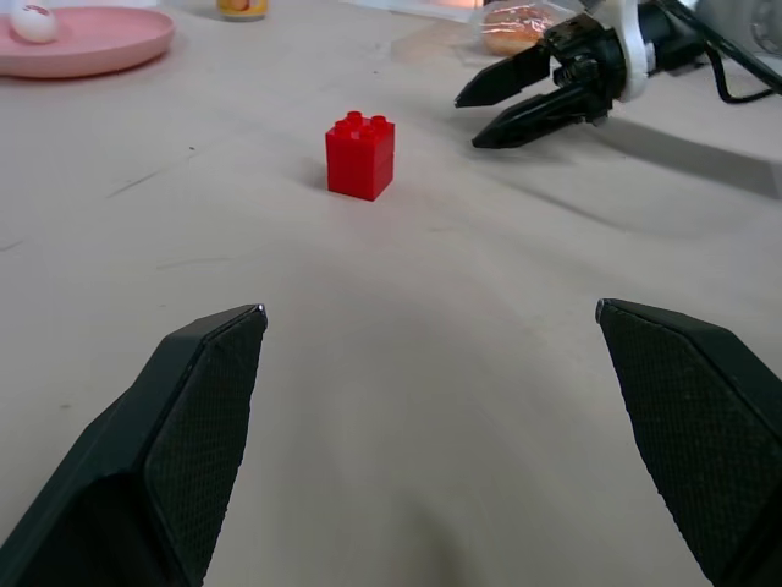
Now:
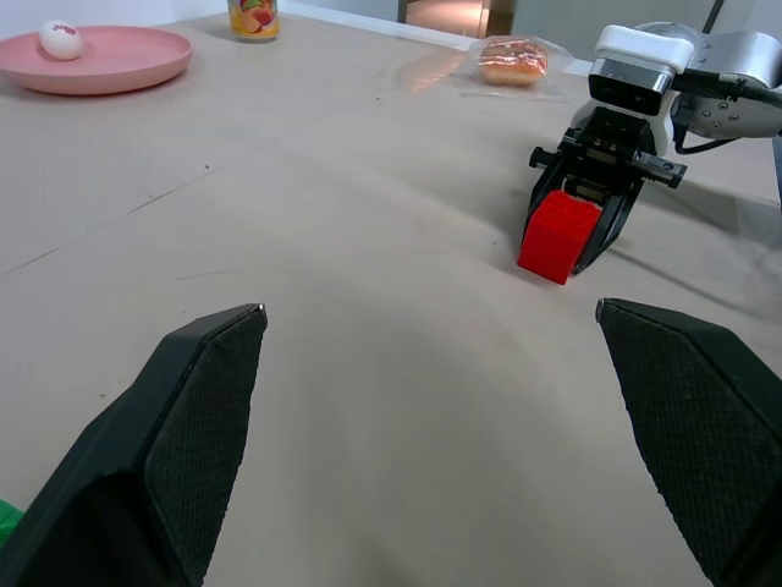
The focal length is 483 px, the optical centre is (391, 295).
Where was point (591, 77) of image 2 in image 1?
moved
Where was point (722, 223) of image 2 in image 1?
[757, 189]
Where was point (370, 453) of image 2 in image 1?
[380, 464]
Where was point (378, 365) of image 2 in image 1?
[385, 359]
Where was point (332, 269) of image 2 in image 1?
[330, 253]
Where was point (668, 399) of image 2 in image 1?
on the gripper
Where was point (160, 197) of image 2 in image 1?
[139, 182]
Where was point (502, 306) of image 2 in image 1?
[523, 287]
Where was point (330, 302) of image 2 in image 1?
[328, 290]
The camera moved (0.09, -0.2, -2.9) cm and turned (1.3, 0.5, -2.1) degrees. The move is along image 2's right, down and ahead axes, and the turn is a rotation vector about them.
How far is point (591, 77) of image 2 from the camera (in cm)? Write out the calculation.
Same point in image 1: it moved, so can't triangulate
Depth ≈ 25.3 cm
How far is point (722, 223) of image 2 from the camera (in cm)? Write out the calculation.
Same point in image 1: (757, 189)
Lens distortion: small
With the camera's turn undone = (757, 189) rotated by (-1.3, -0.5, 2.1) degrees = (752, 214)
Parallax in x = 752 − 722 = 30 px
Pixels from centre = 752 − 391 = 361 px
Depth = (focal length × move right − pixels from centre × move ahead) ÷ parallax = (483 × 0.09 − 361 × (-2.9)) ÷ 30 = (43.47 − (-1046.9)) ÷ 30 = 1090.37 ÷ 30 = 36.3 cm
